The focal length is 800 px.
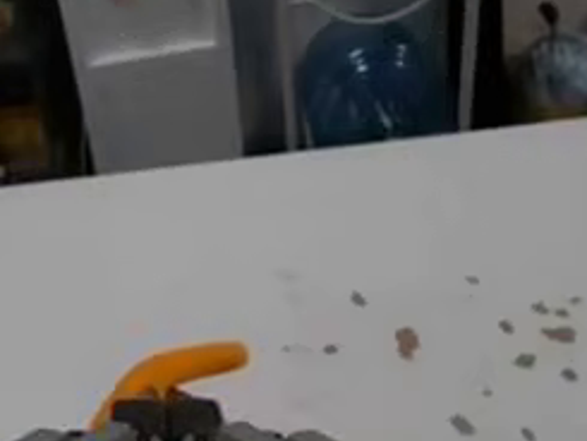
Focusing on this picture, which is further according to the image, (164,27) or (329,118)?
(329,118)

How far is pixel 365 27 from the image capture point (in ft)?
5.254

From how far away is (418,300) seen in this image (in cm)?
34.8

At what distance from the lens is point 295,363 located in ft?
1.054

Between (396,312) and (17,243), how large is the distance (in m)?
0.193

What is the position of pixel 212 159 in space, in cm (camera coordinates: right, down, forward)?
(-16.4, -12.0, 157.0)

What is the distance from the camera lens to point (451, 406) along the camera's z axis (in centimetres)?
30.1

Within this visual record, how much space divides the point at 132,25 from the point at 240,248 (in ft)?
3.666

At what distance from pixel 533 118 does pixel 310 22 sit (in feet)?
1.619

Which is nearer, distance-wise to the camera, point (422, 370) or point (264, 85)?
point (422, 370)

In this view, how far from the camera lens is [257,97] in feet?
6.173

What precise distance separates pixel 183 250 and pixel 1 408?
11.9 cm

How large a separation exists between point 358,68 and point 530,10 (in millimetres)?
492

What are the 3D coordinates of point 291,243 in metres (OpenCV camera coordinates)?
(-0.003, 0.011, 0.385)

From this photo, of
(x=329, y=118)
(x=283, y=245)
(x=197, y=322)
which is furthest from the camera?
(x=329, y=118)

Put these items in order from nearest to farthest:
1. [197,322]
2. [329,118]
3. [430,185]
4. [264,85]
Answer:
1. [197,322]
2. [430,185]
3. [329,118]
4. [264,85]

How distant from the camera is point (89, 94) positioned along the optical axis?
144.1 cm

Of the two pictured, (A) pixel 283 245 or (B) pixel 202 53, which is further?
(B) pixel 202 53

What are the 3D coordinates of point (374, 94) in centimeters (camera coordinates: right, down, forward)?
(14.6, -23.9, 157.9)

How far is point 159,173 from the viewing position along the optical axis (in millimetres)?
442

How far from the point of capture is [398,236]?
38.4 cm

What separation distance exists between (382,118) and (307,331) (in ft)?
4.189

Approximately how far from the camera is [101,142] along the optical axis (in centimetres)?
150.4
